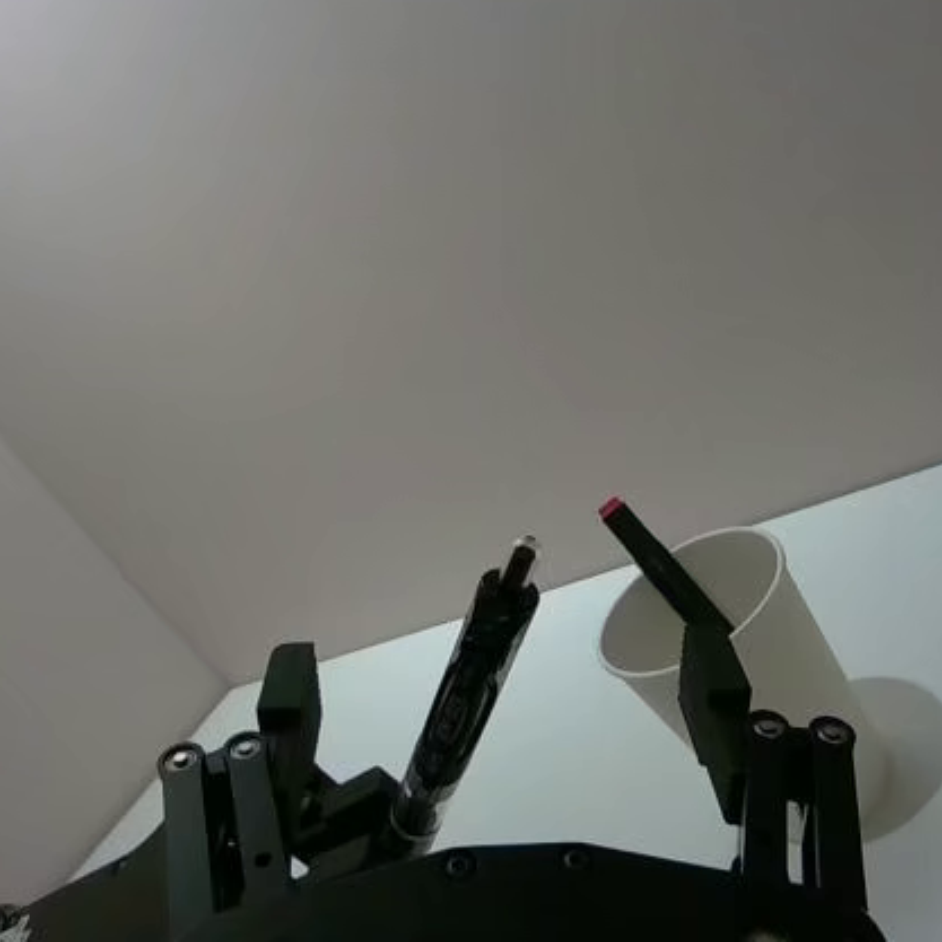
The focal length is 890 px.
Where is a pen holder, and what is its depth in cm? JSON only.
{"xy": [735, 563], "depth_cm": 39.5}
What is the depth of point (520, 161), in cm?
54.1
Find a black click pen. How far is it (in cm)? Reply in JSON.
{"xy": [504, 604], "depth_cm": 16.0}
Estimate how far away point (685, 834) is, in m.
0.423
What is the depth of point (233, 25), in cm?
56.9
